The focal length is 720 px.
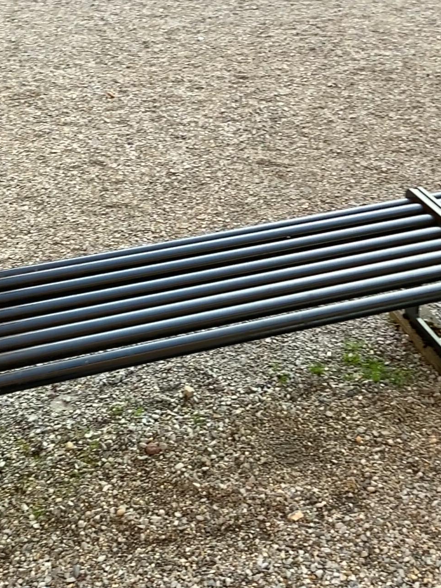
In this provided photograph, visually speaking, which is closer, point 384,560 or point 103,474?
point 384,560

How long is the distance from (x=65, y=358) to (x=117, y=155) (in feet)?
7.56

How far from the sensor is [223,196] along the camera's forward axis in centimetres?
340

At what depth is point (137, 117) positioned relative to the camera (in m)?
4.25

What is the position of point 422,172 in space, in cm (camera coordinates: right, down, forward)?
(100, -60, 356)

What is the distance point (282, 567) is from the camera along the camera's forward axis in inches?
68.6

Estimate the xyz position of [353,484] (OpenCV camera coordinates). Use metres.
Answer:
(0.36, 0.51, 1.95)

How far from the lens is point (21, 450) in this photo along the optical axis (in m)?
2.10

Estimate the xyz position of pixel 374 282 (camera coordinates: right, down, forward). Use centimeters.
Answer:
(41, -3, 191)

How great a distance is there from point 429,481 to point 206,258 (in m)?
0.86

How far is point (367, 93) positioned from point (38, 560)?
3.54 m

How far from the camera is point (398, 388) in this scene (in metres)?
2.28

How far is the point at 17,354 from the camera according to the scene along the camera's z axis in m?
1.69

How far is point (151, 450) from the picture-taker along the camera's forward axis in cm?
208

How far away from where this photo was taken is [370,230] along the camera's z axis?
7.13ft

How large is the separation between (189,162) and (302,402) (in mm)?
1846

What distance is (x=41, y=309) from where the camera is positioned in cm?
185

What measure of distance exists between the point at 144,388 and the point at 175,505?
471 mm

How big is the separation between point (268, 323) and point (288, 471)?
469mm
